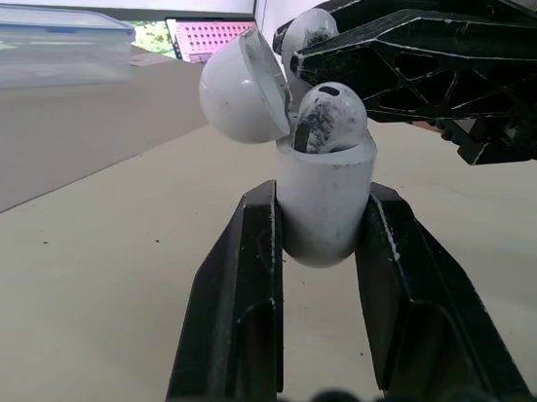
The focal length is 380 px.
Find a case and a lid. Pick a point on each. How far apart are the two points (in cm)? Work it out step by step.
Case: pixel (326, 198), depth ≈ 7.3 cm
Lid: pixel (245, 91), depth ≈ 6.6 cm
Difference across the image ≈ 2.4 cm
Depth difference = 7.3 − 6.6 = 0.7 cm
Straight-line distance = √(difference across the image² + depth difference²) = √(2.4² + 0.7²) = 2.5 cm
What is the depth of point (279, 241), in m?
0.07
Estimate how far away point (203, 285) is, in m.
0.06
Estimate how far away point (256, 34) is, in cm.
7.9
